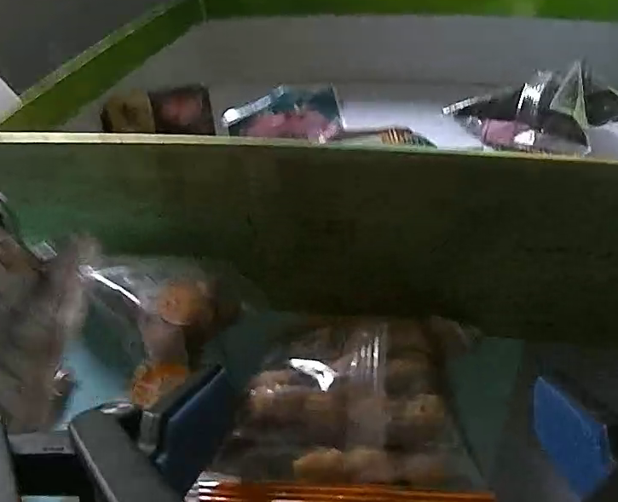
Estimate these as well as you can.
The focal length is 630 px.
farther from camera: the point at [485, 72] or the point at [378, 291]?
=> the point at [485, 72]
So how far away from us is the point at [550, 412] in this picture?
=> 0.118 m
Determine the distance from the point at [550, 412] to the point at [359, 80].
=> 0.308 m
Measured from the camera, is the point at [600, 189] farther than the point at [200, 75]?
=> nope
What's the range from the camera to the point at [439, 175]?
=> 0.175 m
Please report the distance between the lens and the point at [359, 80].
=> 0.391 m
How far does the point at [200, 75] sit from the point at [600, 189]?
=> 0.310 m
